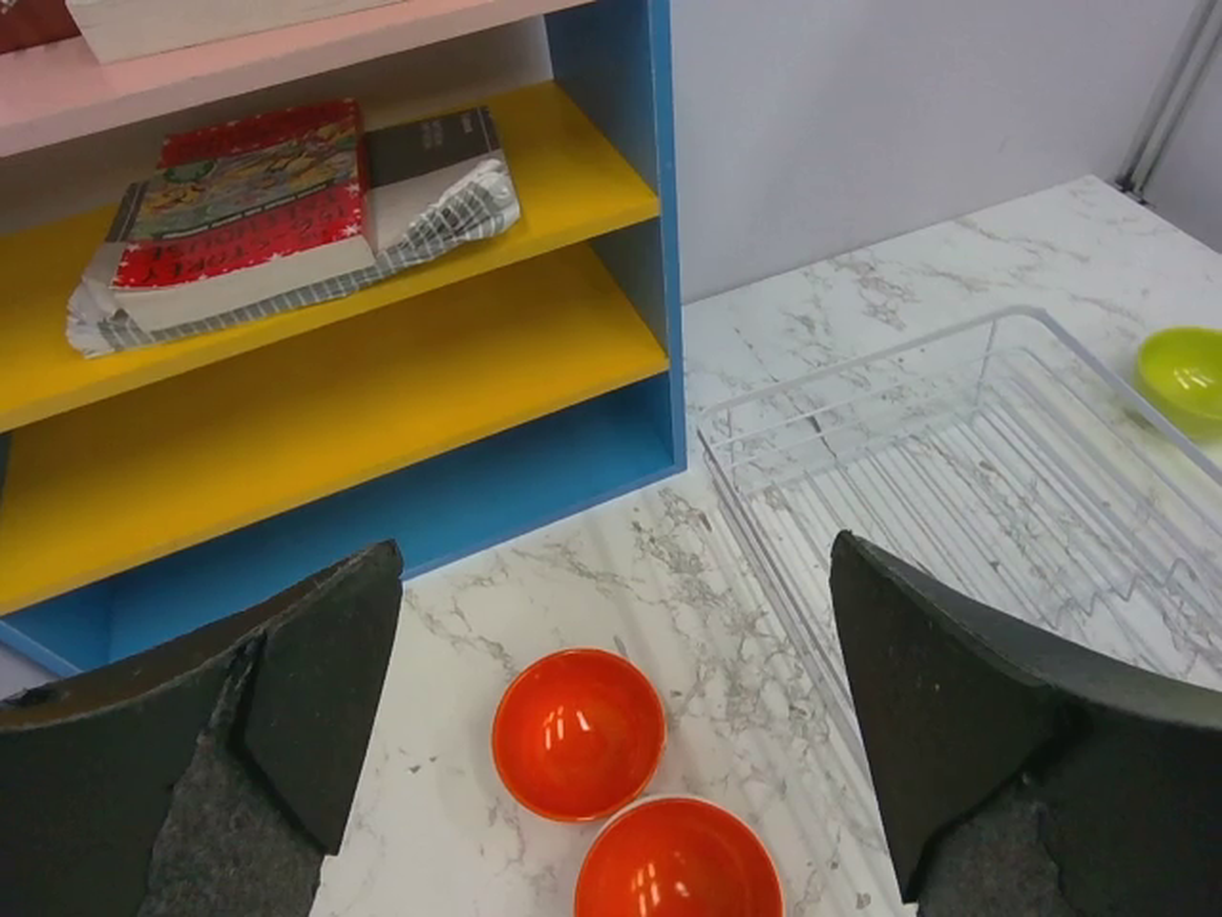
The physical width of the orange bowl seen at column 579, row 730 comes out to 4 in.
